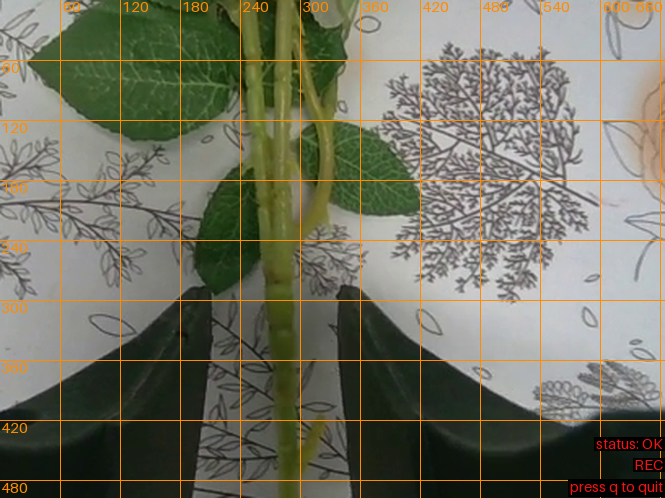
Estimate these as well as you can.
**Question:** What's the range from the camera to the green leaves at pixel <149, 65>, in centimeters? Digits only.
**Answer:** 13.2

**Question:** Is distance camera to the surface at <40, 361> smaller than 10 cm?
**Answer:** Nope

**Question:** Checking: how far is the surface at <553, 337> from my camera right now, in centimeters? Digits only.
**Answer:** 16.2

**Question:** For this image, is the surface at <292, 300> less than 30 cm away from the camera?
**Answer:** Yep

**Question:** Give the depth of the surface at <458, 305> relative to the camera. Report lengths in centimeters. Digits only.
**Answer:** 16.0

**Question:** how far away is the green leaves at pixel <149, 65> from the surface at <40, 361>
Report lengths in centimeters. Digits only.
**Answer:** 7.4

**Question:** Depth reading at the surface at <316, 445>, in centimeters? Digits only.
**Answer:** 15.5

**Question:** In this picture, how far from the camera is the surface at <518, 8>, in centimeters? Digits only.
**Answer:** 16.2

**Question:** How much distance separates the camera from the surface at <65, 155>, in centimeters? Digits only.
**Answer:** 14.9

